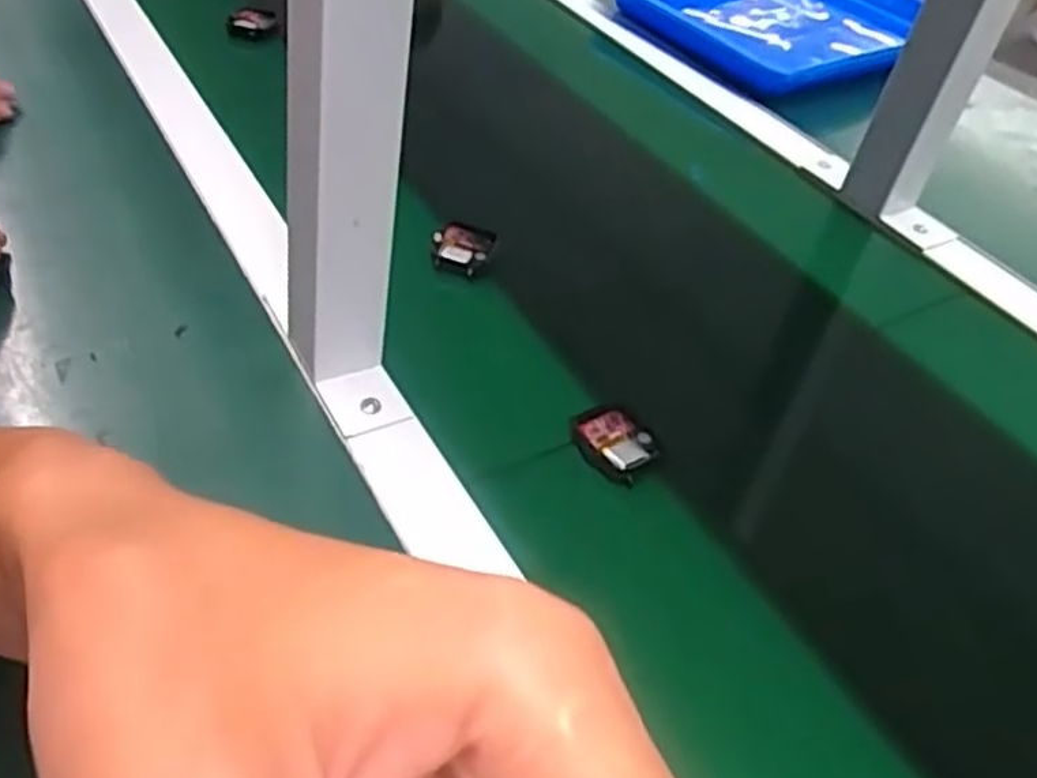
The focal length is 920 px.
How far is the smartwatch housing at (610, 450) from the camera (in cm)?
47.6
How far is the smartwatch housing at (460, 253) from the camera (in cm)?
59.3
